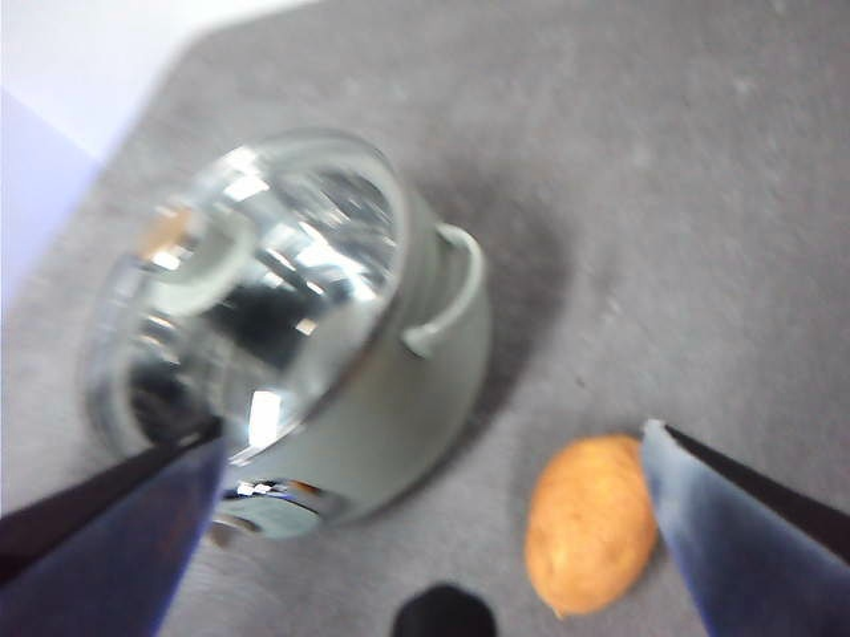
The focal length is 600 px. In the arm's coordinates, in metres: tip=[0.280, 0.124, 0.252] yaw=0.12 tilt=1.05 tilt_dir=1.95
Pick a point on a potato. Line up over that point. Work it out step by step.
Potato: at (591, 524)
Going straight down, the gripper lands at: (601, 597)
Offset right in the picture ≈ 0.003 m
Offset up in the picture ≈ 0.027 m
Picture right, in the arm's axes = (cos(yaw), sin(yaw)) = (cos(0.12), sin(0.12)) = (0.993, 0.120)
Picture up, in the arm's axes = (-sin(yaw), cos(yaw)) = (-0.120, 0.993)
Move = offset right × picture right + offset up × picture up = 0.003 × (0.993, 0.120) + 0.027 × (-0.120, 0.993) = (0.000, 0.027) m
Goal = tip + move = (0.280, 0.124) + (0.000, 0.027) = (0.280, 0.151) m
Length of the move = √(0.000² + 0.027²) = 0.027 m
Lined up before moving (within 0.02 m)? 0.027 ≥ 0.02, so no
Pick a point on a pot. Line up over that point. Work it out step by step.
Pot: at (373, 425)
Going straight down, the gripper lands at: (601, 597)
Offset right in the picture ≈ -0.096 m
Offset up in the picture ≈ 0.079 m
Picture right, in the arm's axes = (cos(yaw), sin(yaw)) = (cos(0.12), sin(0.12)) = (0.993, 0.120)
Picture up, in the arm's axes = (-sin(yaw), cos(yaw)) = (-0.120, 0.993)
Move = offset right × picture right + offset up × picture up = -0.096 × (0.993, 0.120) + 0.079 × (-0.120, 0.993) = (-0.105, 0.067) m
Goal = tip + move = (0.280, 0.124) + (-0.105, 0.067) = (0.175, 0.191) m
Length of the move = √((-0.105)² + 0.067²) = 0.125 m
Lined up before moving (within 0.02 m)? 0.125 ≥ 0.02, so no
